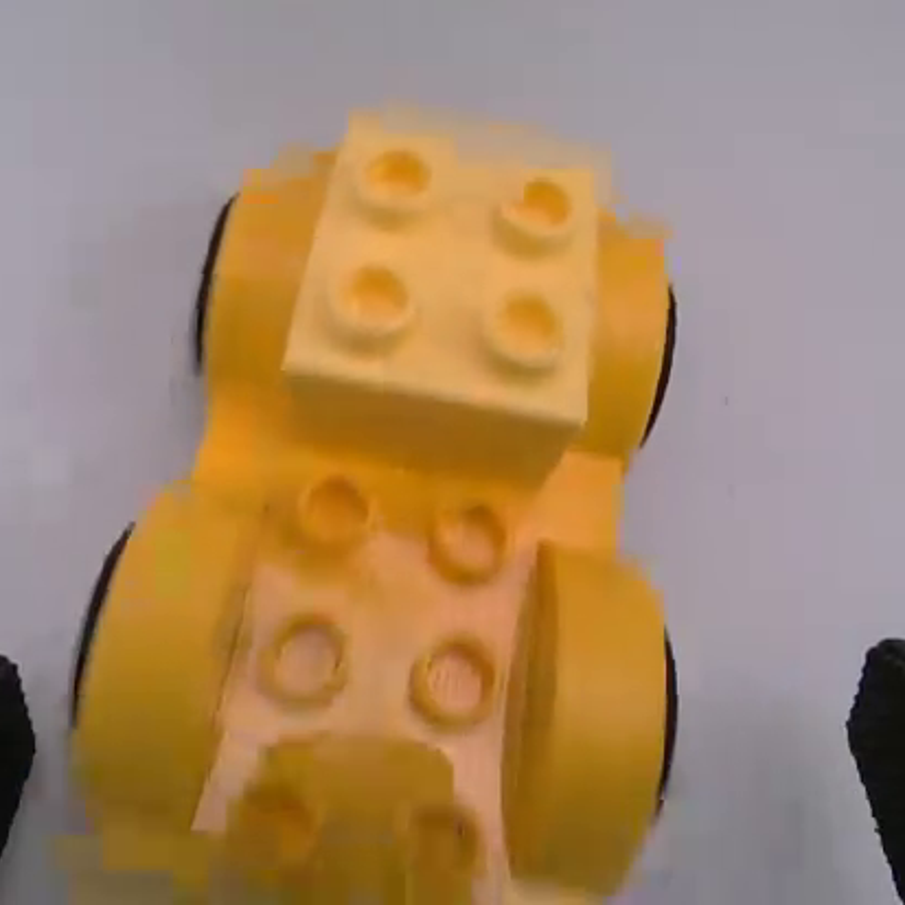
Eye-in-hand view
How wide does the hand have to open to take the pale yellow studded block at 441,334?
32 millimeters

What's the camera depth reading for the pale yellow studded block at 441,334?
91 millimeters

